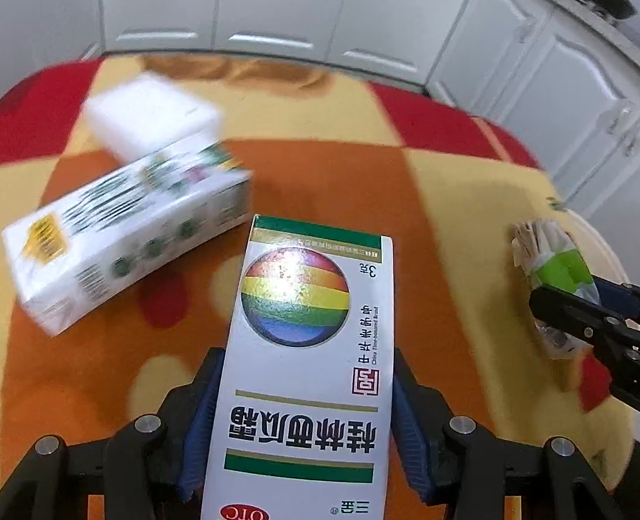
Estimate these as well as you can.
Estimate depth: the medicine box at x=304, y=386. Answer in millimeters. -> 96 mm
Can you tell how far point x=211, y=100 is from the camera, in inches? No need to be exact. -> 10 in
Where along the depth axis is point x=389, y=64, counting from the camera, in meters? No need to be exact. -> 1.33 m
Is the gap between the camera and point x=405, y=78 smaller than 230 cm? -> Yes
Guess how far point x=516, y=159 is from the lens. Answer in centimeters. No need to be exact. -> 33 cm
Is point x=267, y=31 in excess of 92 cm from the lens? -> Yes
